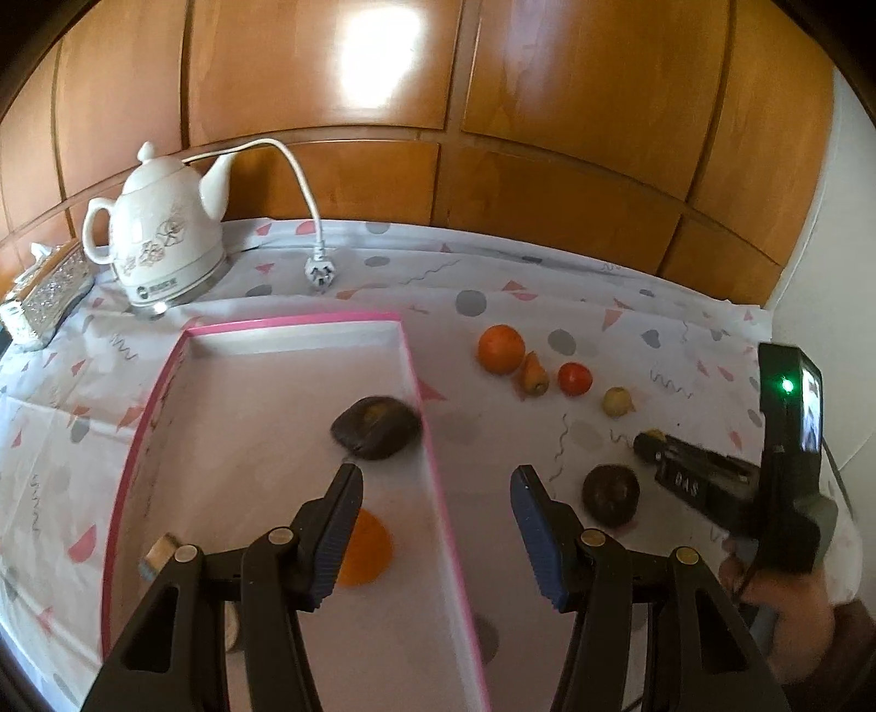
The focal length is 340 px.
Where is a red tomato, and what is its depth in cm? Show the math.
Position in the image: (576, 379)
Edge pixels: (575, 362), (575, 396)
Apparent span = 396 - 362 = 34 px
Real span ≈ 2.8 cm
Distance from the camera = focal length · real span / apparent span = 340 · 2.8 / 34 = 28.0 cm
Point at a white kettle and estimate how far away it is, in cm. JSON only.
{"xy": [165, 256], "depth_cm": 25.1}
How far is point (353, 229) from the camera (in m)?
0.386
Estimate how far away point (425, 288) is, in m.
0.320
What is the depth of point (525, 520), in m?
0.095
